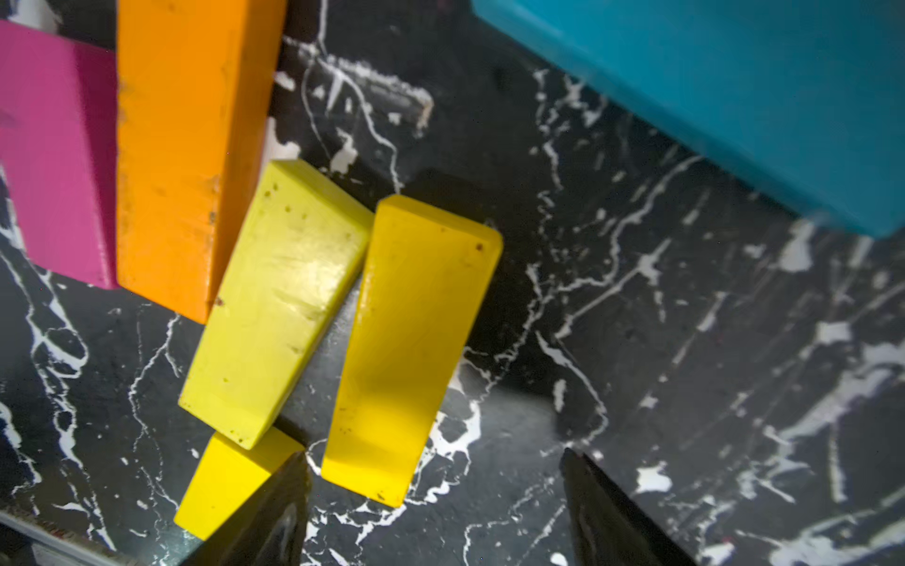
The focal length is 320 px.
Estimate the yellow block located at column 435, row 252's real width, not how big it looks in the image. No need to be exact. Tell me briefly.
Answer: roughly 3 centimeters
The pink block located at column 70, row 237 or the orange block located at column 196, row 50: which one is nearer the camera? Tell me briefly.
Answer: The orange block is closer.
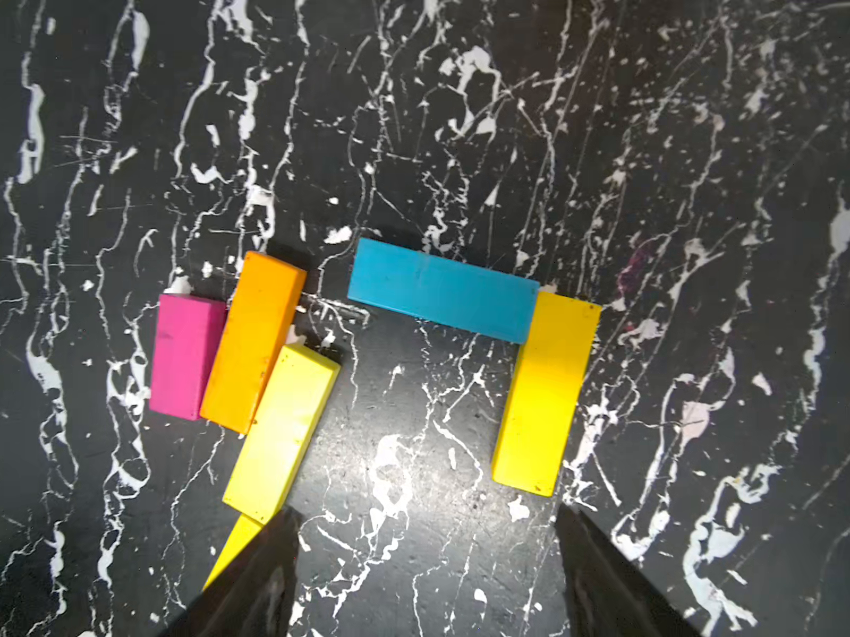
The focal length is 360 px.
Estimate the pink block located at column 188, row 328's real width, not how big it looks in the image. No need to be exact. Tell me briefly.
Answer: roughly 3 centimeters
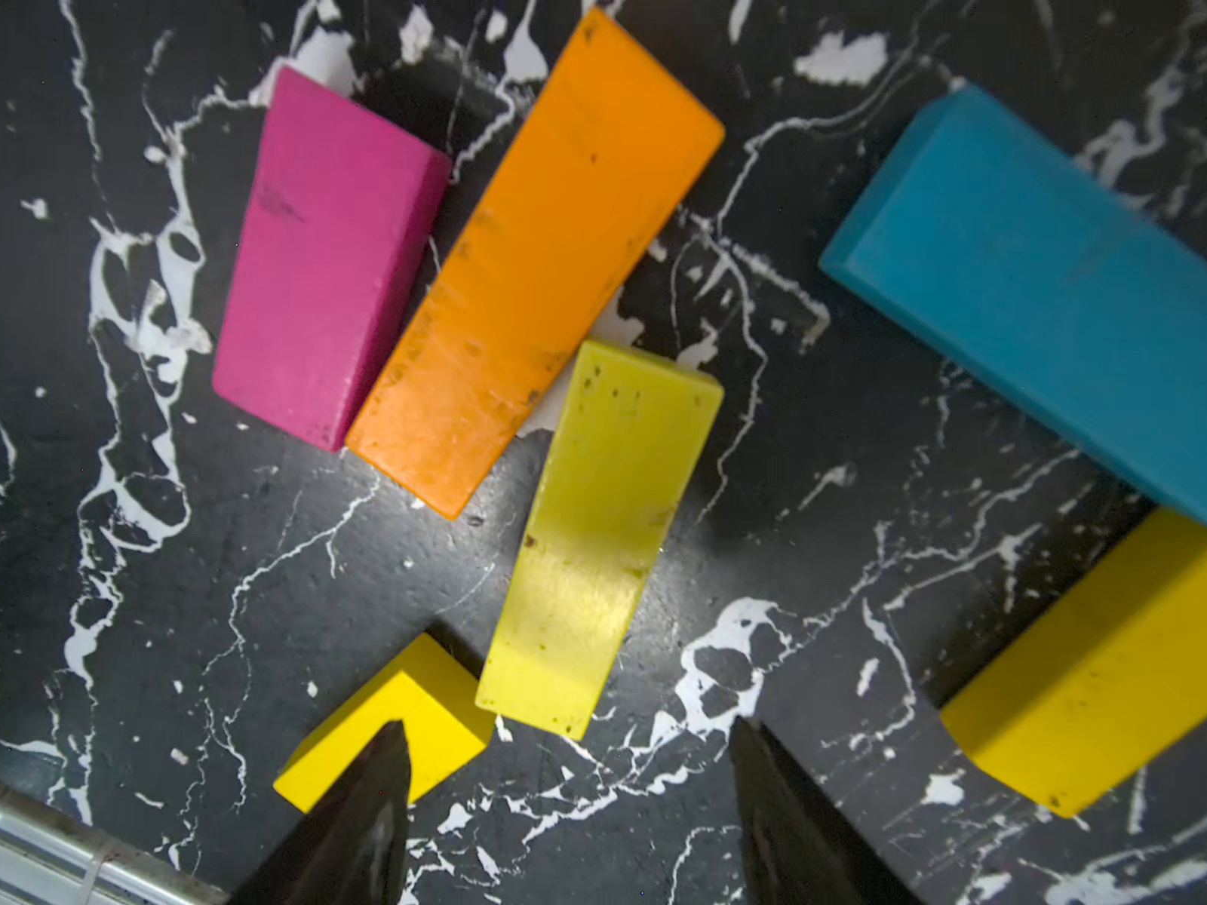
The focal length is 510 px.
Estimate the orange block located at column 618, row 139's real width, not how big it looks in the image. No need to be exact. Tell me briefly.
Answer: roughly 3 centimeters
